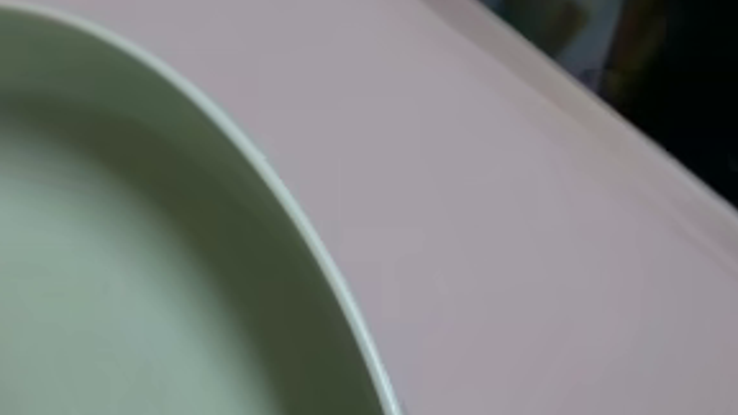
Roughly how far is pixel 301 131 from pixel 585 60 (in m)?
0.174

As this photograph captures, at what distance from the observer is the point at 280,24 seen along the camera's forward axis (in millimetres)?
502

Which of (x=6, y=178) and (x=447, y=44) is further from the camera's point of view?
(x=447, y=44)

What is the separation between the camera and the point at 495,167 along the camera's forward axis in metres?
0.464

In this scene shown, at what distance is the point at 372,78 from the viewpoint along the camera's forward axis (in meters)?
0.486

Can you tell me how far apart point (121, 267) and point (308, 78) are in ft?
1.231

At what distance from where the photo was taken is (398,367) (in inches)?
18.83

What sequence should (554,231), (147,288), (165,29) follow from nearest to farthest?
(147,288), (554,231), (165,29)

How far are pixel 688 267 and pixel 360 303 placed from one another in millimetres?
184

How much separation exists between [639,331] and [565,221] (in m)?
0.072

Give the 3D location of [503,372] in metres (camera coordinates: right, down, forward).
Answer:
(0.076, 0.094, 0.460)

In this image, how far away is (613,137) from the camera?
453mm

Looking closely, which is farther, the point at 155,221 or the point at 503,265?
the point at 503,265

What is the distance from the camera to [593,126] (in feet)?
1.493

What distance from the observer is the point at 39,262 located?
13.5 cm

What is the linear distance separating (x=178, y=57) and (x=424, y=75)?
153 mm

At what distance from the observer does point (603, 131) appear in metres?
0.454

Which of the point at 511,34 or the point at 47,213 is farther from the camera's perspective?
the point at 511,34

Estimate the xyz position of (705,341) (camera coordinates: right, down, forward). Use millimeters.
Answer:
(180, 72, 428)

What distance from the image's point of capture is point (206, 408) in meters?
0.123

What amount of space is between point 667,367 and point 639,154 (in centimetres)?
11.6

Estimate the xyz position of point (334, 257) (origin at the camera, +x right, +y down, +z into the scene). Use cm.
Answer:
(-1.9, 3.0, 48.9)

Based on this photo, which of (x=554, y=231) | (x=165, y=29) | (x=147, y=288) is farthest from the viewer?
(x=165, y=29)
